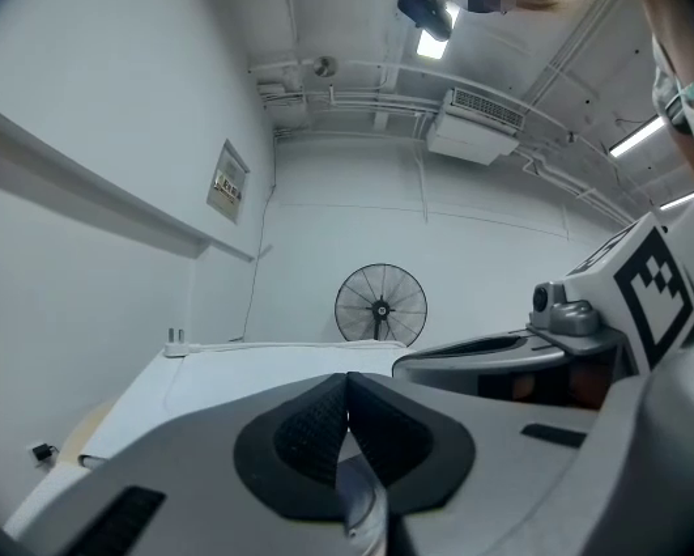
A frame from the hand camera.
The scene depth at the spot at (161,274) is 0.89 m.
Subtracting the depth of the spot at (203,296) from that of the spot at (480,147) gives 0.50 m.
Looking at the spot at (416,281) and the spot at (374,185), the camera sits closer to the spot at (416,281).
The camera is separated from the spot at (299,126) by 1.91 m.
As far as I can tell, the spot at (307,338) is 1.81 m from the camera.
